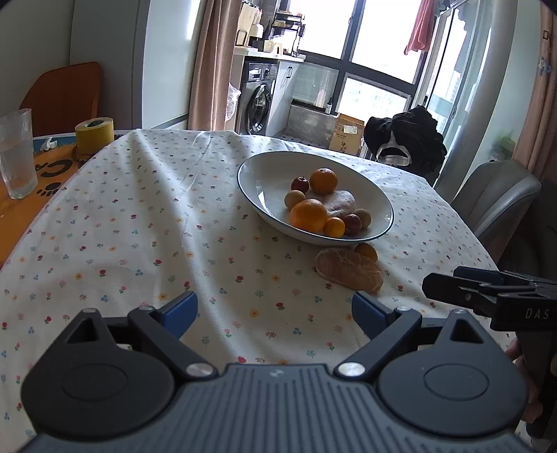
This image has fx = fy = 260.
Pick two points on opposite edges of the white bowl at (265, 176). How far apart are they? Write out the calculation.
Actual size ~ 19.8 cm
Edge pixels: (238, 170), (389, 228)
Size in pixels = sqrt((389 - 238)**2 + (228 - 170)**2) = 162 px
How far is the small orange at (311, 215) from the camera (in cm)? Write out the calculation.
Actual size ~ 3.9 cm
Edge pixels: (292, 209), (326, 220)
Size in pixels = sqrt((326 - 292)**2 + (220 - 209)**2) = 36 px
Distance = focal length * actual size / size in pixels = 260 * 3.9 / 36 = 28.2 cm
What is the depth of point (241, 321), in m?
0.202
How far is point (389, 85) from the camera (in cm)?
221.9
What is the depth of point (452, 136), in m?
1.211
